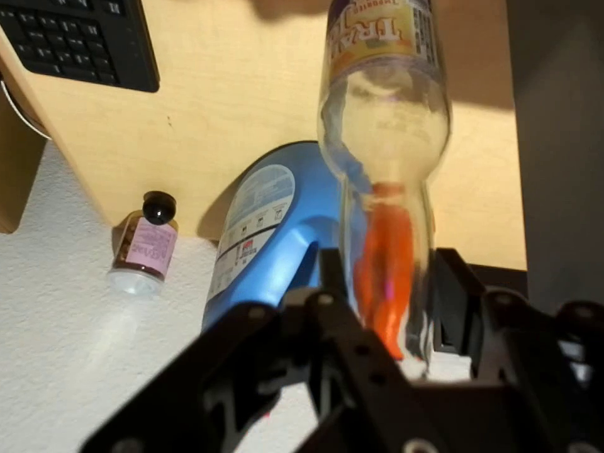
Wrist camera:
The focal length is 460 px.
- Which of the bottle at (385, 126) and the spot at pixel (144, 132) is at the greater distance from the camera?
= spot at pixel (144, 132)
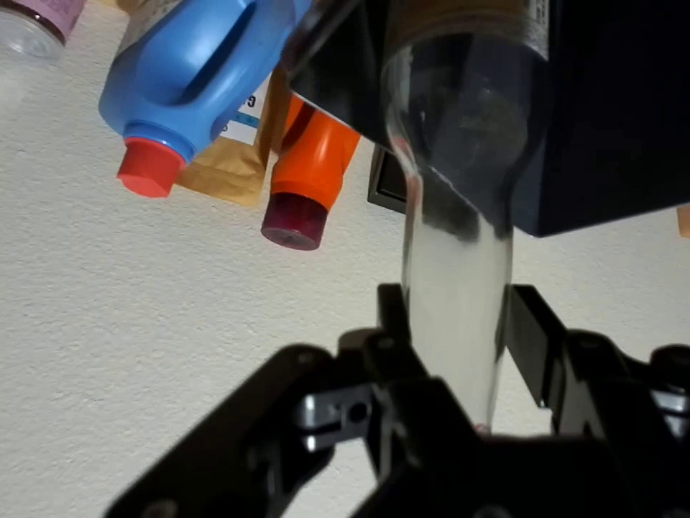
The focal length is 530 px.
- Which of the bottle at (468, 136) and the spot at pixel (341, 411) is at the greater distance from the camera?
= bottle at (468, 136)
